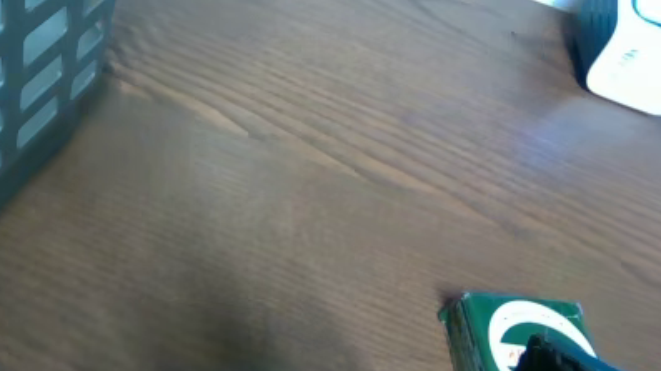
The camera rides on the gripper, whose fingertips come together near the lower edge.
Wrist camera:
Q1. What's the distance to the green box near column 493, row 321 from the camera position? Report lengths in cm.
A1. 25 cm

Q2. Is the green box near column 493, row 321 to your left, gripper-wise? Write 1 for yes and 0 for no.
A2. 0

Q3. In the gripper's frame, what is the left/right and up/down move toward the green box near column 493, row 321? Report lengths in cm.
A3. right: 11 cm, then down: 10 cm

